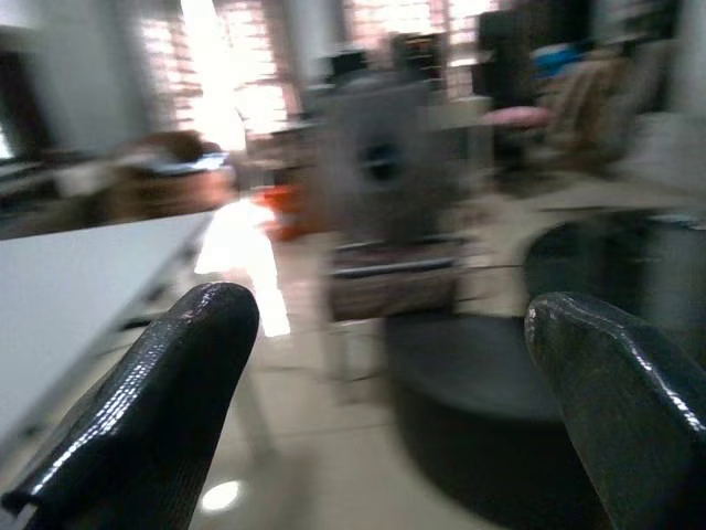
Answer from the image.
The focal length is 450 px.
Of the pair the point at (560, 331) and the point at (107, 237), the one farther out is the point at (107, 237).
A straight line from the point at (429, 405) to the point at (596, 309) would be 0.941 m long.
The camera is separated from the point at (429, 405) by 0.970 m.
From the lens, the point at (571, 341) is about 0.087 m away.
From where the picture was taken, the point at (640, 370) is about 0.069 m away.
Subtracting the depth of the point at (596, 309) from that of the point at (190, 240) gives 0.798 m.
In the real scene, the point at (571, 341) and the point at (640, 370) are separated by 0.018 m, point to point.
